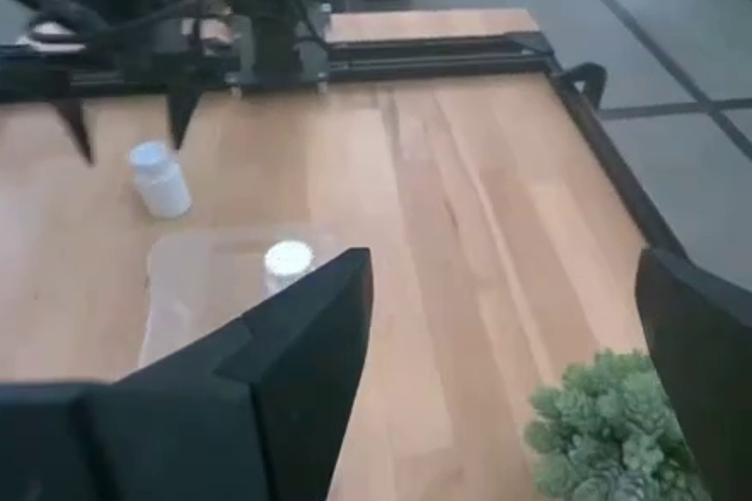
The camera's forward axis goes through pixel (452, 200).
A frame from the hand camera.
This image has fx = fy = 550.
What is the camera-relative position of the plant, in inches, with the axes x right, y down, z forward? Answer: (3.5, 5.5, 12.4)
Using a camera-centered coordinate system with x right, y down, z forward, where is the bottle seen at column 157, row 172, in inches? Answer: (-10.7, -0.8, 20.1)
